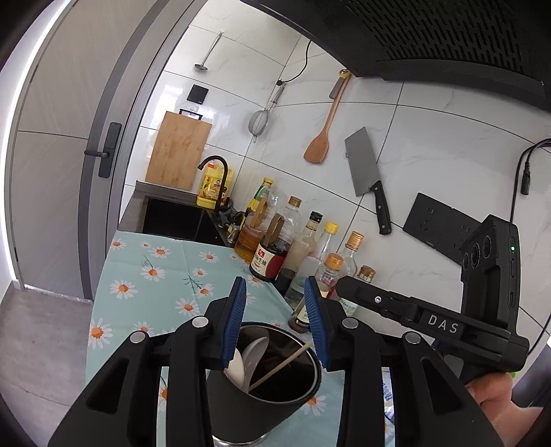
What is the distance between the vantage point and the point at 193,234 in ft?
3.50

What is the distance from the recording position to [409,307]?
109 mm

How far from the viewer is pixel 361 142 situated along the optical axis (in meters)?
0.50

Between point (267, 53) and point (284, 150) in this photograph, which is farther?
point (267, 53)

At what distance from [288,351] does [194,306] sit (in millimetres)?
273

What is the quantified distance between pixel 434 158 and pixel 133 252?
759 millimetres

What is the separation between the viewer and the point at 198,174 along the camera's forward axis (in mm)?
1034

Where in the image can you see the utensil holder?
(261, 388)

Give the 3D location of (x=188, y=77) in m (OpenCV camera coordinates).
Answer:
(-0.433, -0.746, 0.775)

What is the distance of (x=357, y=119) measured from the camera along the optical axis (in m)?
0.53

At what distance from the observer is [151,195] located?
90.9 cm

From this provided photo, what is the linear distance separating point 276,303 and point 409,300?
460mm

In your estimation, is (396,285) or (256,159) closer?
(396,285)

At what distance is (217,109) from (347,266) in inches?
37.88

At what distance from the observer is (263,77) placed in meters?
0.94

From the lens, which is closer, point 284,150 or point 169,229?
point 284,150

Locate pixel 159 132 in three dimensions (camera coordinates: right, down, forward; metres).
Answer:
(-0.561, -0.468, 0.826)

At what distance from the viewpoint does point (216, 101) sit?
904mm
